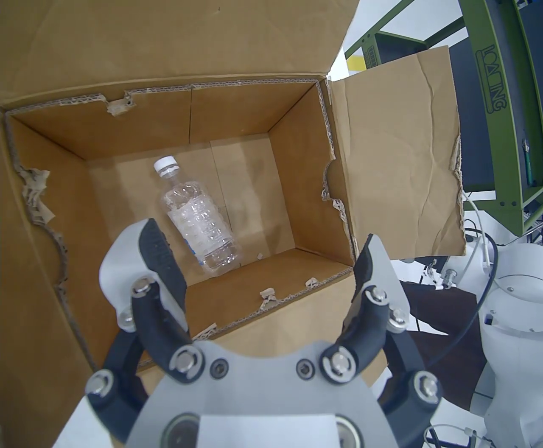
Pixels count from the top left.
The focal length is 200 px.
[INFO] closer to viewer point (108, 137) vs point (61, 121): Point (61, 121).
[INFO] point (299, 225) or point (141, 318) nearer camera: Point (141, 318).
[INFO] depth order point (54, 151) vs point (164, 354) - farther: Point (54, 151).
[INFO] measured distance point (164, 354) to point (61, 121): 0.23 m.
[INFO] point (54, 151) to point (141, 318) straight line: 0.23 m.
